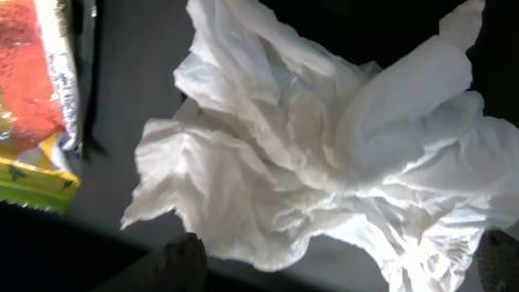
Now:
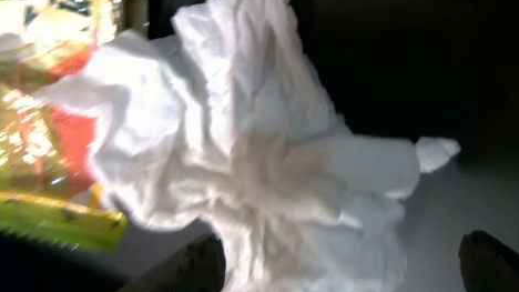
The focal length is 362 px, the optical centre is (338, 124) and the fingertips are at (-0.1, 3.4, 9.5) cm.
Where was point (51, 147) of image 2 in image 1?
out of view
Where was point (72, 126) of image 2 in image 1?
[15, 78]
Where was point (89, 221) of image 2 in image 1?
[39, 179]
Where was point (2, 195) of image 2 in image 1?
out of view
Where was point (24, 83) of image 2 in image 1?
out of view
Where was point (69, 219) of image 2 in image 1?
[16, 177]
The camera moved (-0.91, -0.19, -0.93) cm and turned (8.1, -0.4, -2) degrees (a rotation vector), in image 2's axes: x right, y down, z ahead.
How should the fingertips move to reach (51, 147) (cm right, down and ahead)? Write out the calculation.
Same point in image 1: out of view, so can't triangulate
Depth ~ 11.6 cm
Right of the camera = (x - centre x) * depth / focal length = (51 - 338) * 11.6 / 362 = -9.2 cm
Down from the camera = (y - centre y) * depth / focal length = (147 - 124) * 11.6 / 362 = 0.7 cm
From the fingertips = (right, down, depth) - fingertips = (-9.2, 0.7, 11.6) - (-0.1, 3.4, 9.5) = (-9.1, -2.7, 2.1) cm
Would the fingertips close on that exact spot? no
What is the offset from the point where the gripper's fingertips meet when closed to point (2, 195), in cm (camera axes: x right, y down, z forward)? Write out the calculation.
Same point in image 1: out of view, so can't triangulate
Depth ~ 11.3 cm
Right of the camera = (x - centre x) * depth / focal length = (2 - 338) * 11.3 / 362 = -10.5 cm
Down from the camera = (y - centre y) * depth / focal length = (195 - 124) * 11.3 / 362 = 2.2 cm
From the fingertips = (right, down, depth) - fingertips = (-10.5, 2.2, 11.3) - (-0.1, 3.4, 9.5) = (-10.4, -1.2, 1.8) cm
Would the fingertips close on that exact spot? no
